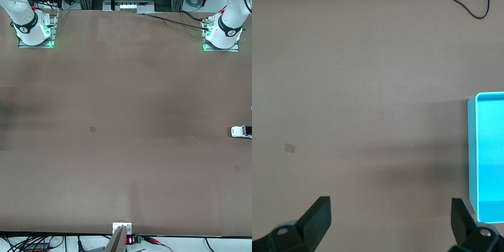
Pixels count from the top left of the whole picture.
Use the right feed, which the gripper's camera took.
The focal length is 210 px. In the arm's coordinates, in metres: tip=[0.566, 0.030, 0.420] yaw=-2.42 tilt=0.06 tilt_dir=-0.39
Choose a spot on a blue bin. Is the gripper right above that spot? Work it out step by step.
Blue bin: pixel (471, 160)
Spot straight below the gripper: (405, 140)
Offset right in the image: about 0.177 m
Offset up in the image: about -0.052 m
Image right, in the arm's axes = (cos(yaw), sin(yaw)) = (cos(-2.42), sin(-2.42)) = (-0.751, -0.661)
Image up, in the arm's axes = (-sin(yaw), cos(yaw)) = (0.661, -0.751)
Move = offset right * image right + offset up * image up = 0.177 * (-0.751, -0.661) + (-0.052) * (0.661, -0.751) = (-0.167, -0.078) m
Goal = tip + move = (0.566, 0.030) + (-0.167, -0.078) = (0.399, -0.048) m
Length of the move = sqrt((-0.167)^2 + (-0.078)^2) = 0.184 m
Lined up (within 0.02 m)? 0.184 >= 0.02, so no
